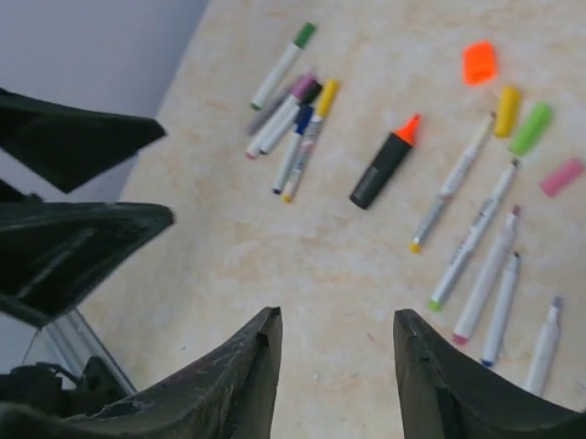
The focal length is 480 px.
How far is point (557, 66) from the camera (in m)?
0.372
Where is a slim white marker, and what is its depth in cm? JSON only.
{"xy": [550, 330], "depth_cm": 31.9}
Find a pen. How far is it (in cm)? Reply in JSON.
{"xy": [468, 157], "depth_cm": 39.0}
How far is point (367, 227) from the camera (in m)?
0.445
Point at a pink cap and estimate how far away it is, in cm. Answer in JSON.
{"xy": [572, 169], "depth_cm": 33.9}
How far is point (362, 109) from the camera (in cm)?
48.7
